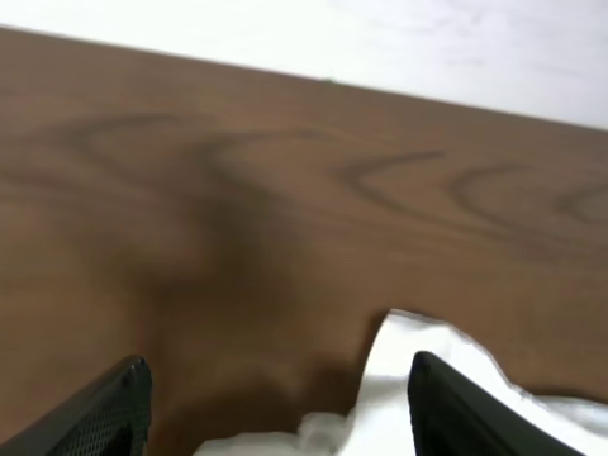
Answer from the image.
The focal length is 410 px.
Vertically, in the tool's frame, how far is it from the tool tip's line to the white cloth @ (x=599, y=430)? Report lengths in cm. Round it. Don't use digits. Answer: down: fourteen centimetres
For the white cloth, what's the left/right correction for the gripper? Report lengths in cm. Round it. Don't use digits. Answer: right: twenty centimetres
